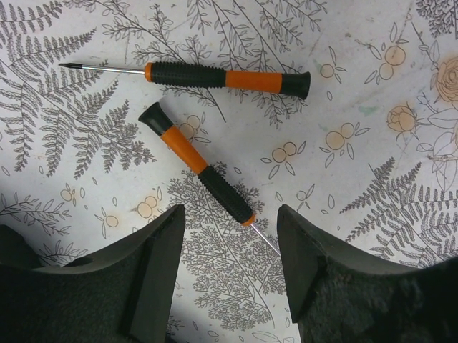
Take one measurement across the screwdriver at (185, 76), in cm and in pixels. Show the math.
True size ≈ 14.1 cm
Edges: (70, 68), (309, 85)
Apparent size = sqrt((309 - 70)^2 + (85 - 68)^2) = 240 px
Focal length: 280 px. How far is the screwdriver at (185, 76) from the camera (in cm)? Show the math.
Depth = focal length * true size / apparent size = 280 * 14.1 / 240 = 16.4 cm
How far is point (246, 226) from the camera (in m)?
0.19
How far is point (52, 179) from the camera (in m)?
0.18
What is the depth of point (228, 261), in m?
0.20
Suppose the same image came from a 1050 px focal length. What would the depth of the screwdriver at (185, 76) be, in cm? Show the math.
Depth = focal length * true size / apparent size = 1050 * 14.1 / 240 = 61.7 cm
